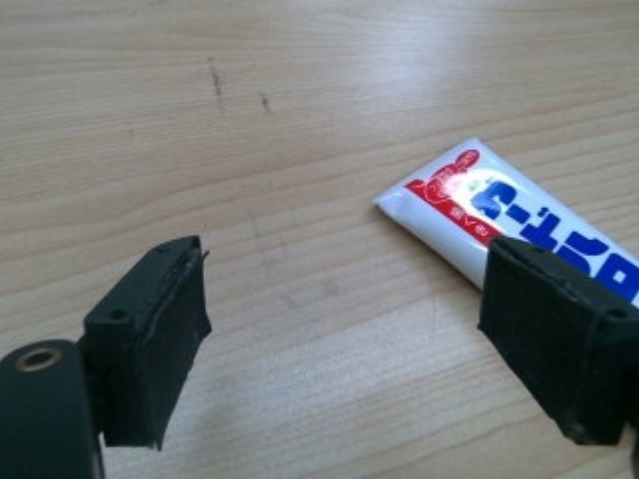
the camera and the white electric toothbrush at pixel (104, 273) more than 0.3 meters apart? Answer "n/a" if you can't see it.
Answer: n/a
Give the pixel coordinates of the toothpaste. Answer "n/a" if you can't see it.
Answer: (554, 226)
